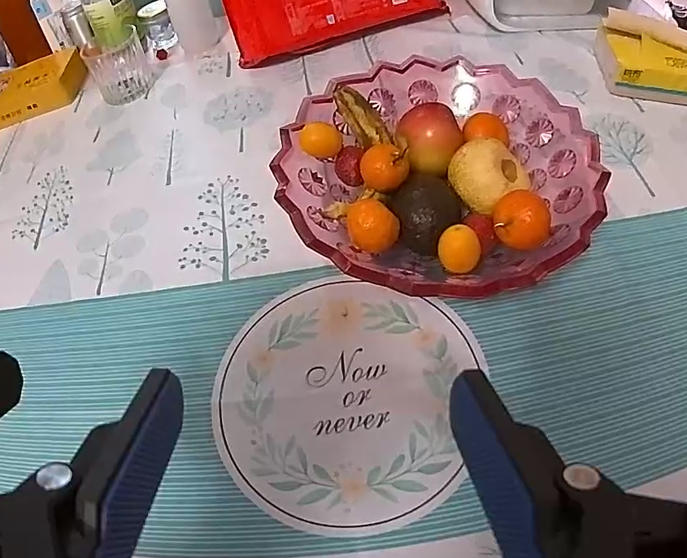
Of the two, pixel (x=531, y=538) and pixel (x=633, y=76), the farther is pixel (x=633, y=76).
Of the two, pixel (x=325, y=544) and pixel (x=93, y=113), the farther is pixel (x=93, y=113).
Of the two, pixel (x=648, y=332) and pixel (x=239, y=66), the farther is pixel (x=239, y=66).
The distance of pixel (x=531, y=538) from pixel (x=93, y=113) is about 69.4 cm.
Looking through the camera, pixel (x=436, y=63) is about 45.6 cm away.
